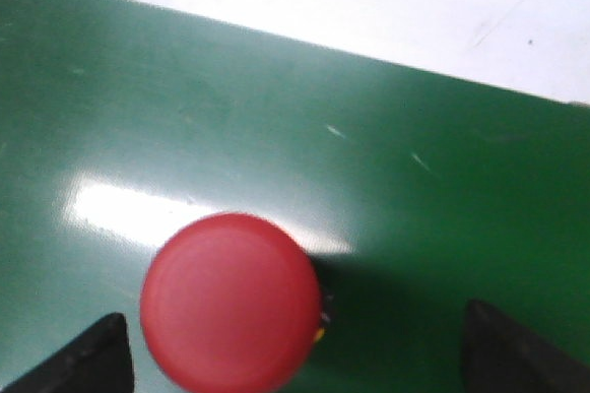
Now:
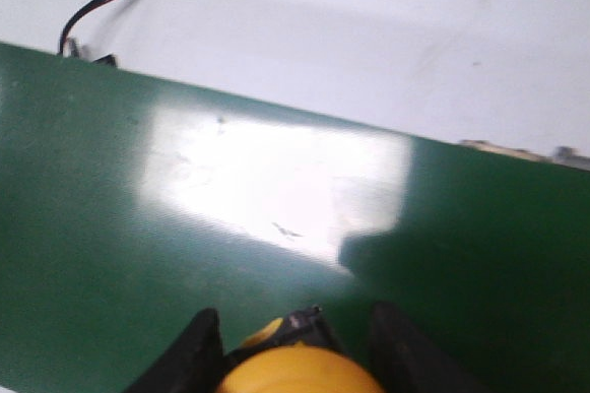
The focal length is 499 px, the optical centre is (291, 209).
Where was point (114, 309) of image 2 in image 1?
hidden
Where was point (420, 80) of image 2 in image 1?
[475, 56]
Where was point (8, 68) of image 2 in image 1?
[33, 3]
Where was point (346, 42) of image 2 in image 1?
[395, 13]
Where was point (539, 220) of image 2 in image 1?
out of view
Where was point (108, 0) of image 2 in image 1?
out of view
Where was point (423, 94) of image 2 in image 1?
[478, 71]
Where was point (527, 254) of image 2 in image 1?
out of view
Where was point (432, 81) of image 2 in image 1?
[486, 57]
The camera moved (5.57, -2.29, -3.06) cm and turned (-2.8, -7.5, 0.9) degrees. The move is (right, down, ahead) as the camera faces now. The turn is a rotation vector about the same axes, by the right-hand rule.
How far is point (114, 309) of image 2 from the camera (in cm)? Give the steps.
In image 1: hidden, so can't triangulate
Estimated depth ≈ 21.5 cm
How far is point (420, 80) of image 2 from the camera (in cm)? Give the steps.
In image 1: (475, 56)
Lens distortion: small
Without the rotation = (475, 56) rotated by (2.8, 7.5, -0.9) degrees = (555, 15)
Disparity in x = 555 − 420 = 135 px
Pixels from centre = 555 − 291 = 264 px
Depth = (focal length × move right − pixels from centre × move ahead) ÷ disparity = (499 × 5.57 − 264 × (-3.06)) ÷ 135 = (2779.43 − (-807.84)) ÷ 135 = 3587.27 ÷ 135 = 26.6 cm
